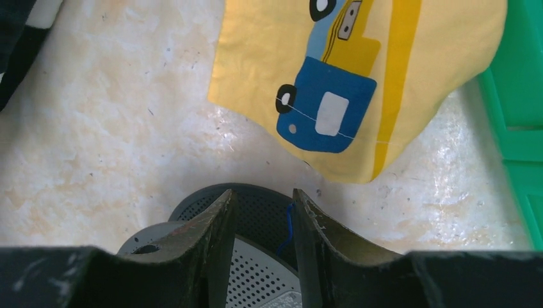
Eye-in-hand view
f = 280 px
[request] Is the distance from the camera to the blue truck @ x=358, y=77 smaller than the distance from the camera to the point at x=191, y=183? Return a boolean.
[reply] True
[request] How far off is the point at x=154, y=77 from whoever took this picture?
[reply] 22.6 centimeters.
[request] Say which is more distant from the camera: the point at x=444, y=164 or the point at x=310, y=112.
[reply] The point at x=444, y=164.
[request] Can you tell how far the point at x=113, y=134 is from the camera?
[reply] 26.2 centimeters.
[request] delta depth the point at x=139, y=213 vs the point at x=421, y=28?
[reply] 17.9 centimeters.
